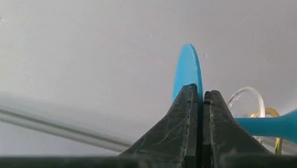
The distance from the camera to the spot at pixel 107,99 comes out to 0.814 m.
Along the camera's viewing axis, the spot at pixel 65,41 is 0.649 m out.
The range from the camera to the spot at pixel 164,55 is 0.632 m.
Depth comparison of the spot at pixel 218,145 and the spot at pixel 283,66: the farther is the spot at pixel 283,66.
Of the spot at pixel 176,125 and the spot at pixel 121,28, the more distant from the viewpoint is the spot at pixel 121,28.
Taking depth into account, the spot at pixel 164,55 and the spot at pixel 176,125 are 0.534 m apart.
